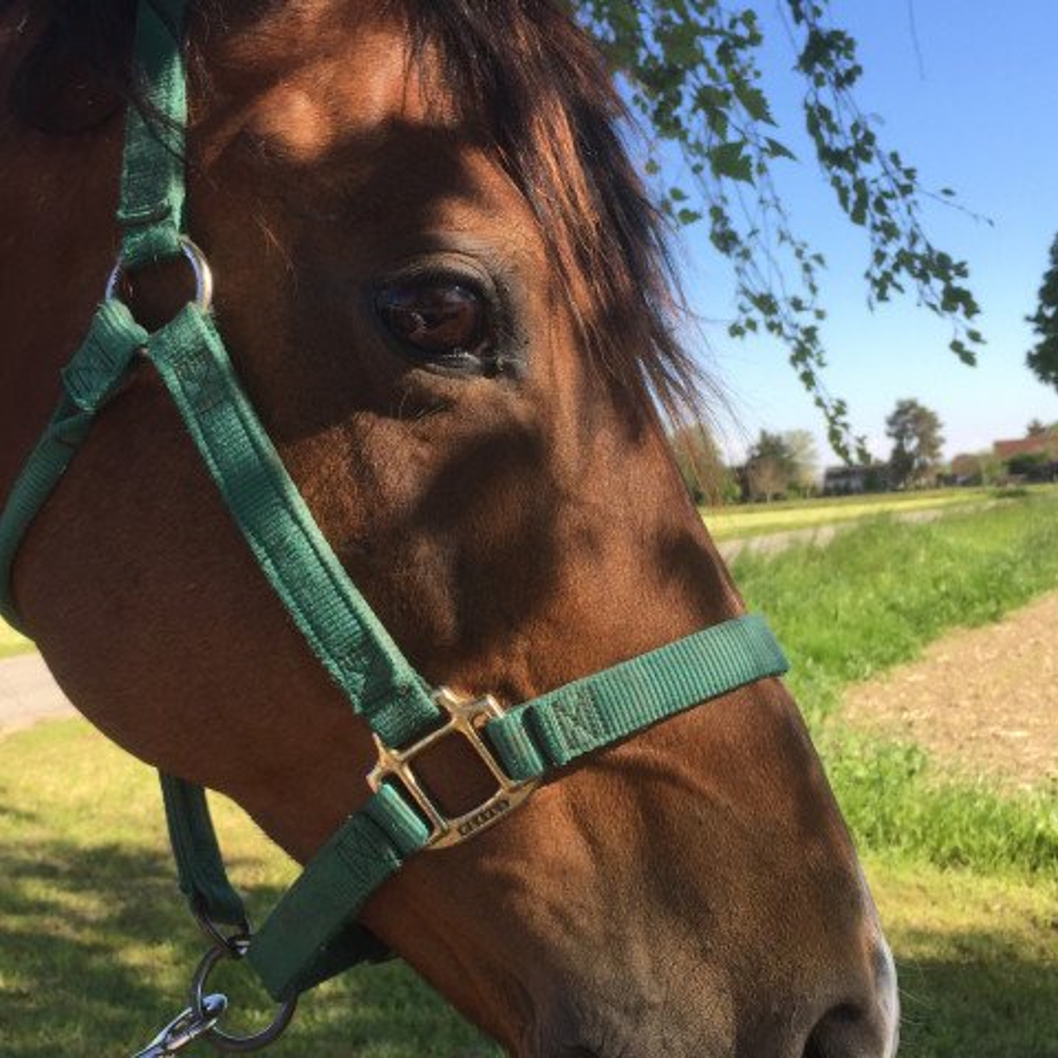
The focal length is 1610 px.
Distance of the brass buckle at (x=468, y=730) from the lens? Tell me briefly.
620 millimeters or so.

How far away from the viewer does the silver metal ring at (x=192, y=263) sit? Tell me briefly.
Close to 639 millimeters.

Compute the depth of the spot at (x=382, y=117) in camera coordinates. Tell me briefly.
646 millimeters or so.

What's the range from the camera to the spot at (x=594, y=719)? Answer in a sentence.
I'd estimate 618 millimeters.

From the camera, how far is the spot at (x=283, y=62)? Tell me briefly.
Roughly 655 millimeters from the viewpoint.

